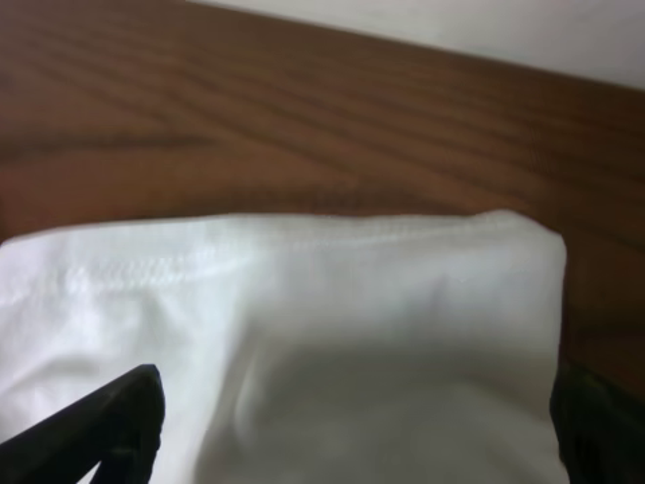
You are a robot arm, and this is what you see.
Which has the lower depth value, the pale wall @ (x=532, y=34) or the spot at pixel (x=30, y=157)?
The pale wall @ (x=532, y=34)
Find the depth of the spot at pixel (x=329, y=378). Give it in cm. No need to be exact.
About 13 cm
Say how far the spot at pixel (x=351, y=293) is from the pale wall @ (x=532, y=34). Give it in cm. No need to be exact.
About 11 cm
